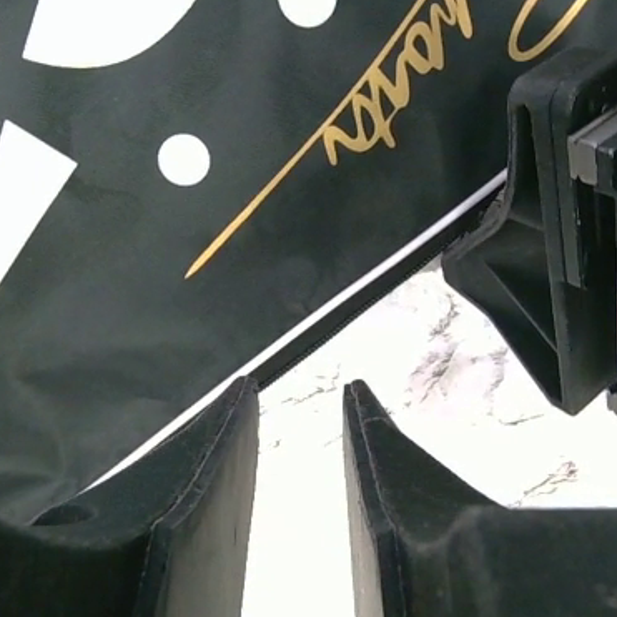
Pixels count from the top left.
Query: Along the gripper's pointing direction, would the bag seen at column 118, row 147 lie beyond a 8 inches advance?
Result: No
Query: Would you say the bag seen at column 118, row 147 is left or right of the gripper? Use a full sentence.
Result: To bring the tool in line with the bag seen at column 118, row 147, nudge it left.
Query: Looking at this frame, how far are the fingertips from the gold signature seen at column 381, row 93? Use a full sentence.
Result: The separation between the fingertips and the gold signature seen at column 381, row 93 measures 108 millimeters.
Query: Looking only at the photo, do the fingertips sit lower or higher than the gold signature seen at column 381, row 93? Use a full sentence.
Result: The fingertips are lower in the photo.
